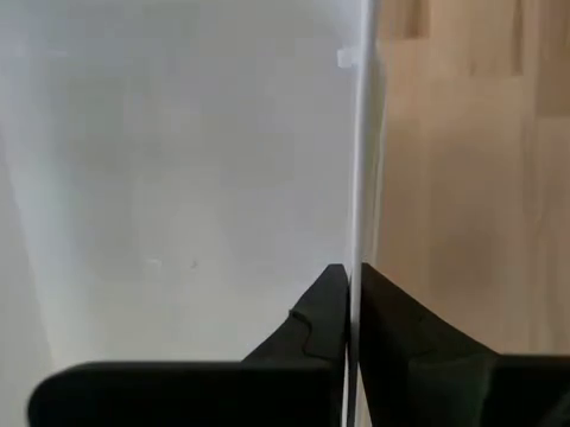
### How far off is pixel (305, 350) from whoever took this picture? Measure in m.
0.059

### distance from camera to pixel (557, 271)? Measure in m.
0.181

### Looking at this photo, what's the depth of pixel (437, 114)? Measure in m.
0.195

### Pixel (437, 114) to pixel (462, 53), how far? Measure in m.
0.033

